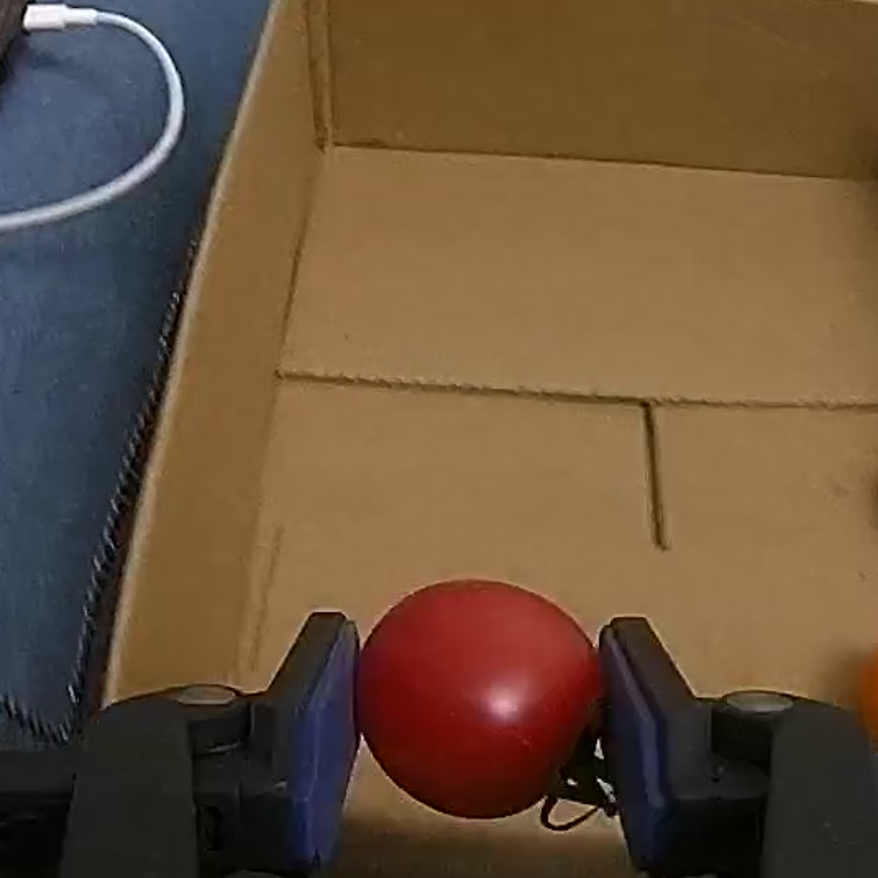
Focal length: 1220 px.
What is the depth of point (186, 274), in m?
0.411
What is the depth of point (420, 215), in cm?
50.2
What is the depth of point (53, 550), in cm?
32.7
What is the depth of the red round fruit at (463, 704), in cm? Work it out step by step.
Actual size ≈ 2.8 cm
Edges: (411, 795), (528, 592)
Apparent size = √((528 − 411)² + (795 − 592)²) = 234 px
Depth = focal length × actual size ÷ apparent size = 1220 × 2.8 ÷ 234 = 14.6 cm
